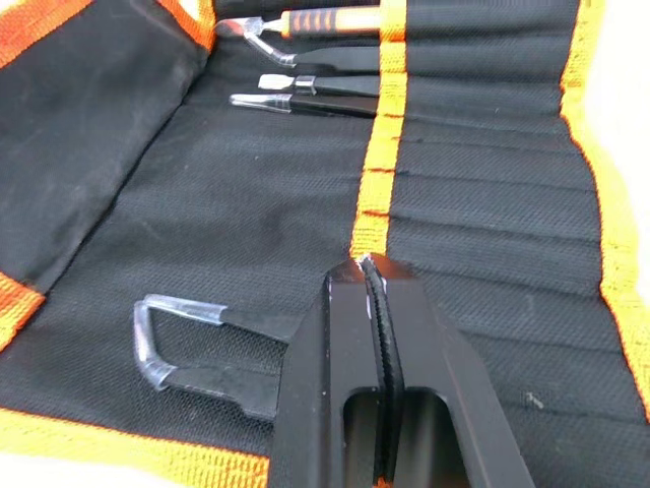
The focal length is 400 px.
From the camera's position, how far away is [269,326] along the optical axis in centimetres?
9.9

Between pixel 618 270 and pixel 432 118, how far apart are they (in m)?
0.076

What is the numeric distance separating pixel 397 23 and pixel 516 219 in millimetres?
88

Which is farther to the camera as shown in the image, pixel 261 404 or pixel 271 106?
pixel 271 106

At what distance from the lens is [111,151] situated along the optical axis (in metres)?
0.139

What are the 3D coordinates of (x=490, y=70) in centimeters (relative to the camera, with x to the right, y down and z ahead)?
(6.1, -6.2, 14.7)

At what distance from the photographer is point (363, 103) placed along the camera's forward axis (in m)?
0.150

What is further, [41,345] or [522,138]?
[522,138]

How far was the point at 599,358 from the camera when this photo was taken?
8.8cm

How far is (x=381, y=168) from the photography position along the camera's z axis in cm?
12.9

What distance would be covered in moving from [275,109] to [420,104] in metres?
0.055

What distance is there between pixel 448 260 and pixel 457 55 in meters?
0.087

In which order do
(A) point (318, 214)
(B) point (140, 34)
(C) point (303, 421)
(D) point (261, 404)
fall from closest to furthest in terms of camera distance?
(C) point (303, 421)
(D) point (261, 404)
(A) point (318, 214)
(B) point (140, 34)

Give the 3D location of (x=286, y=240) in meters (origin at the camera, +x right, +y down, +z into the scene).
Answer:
(-0.011, 0.001, 0.116)

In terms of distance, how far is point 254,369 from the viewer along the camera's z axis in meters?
0.094

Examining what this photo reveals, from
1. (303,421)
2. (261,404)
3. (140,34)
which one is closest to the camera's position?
(303,421)

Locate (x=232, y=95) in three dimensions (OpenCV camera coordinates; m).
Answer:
(-0.038, -0.058, 0.163)

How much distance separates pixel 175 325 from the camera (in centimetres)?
10.3

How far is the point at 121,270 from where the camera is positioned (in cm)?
11.4

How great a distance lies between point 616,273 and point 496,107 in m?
0.073

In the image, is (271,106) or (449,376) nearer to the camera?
(449,376)

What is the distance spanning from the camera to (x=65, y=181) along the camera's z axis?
127mm

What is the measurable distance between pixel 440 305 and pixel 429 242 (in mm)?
19
